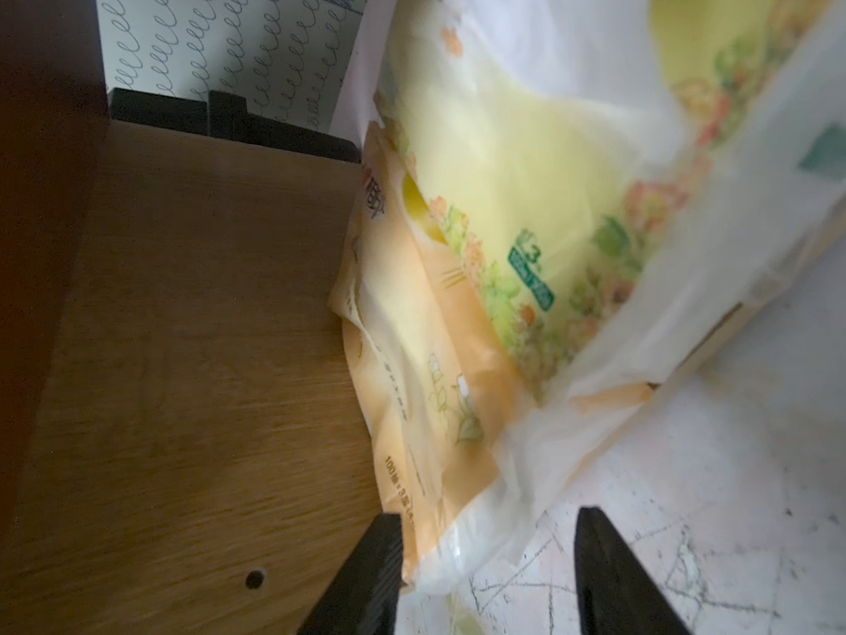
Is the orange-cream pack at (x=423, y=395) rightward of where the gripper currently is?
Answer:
No.
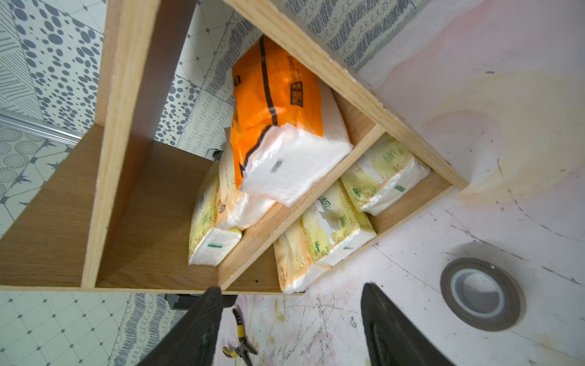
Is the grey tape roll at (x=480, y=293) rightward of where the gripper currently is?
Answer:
Yes.
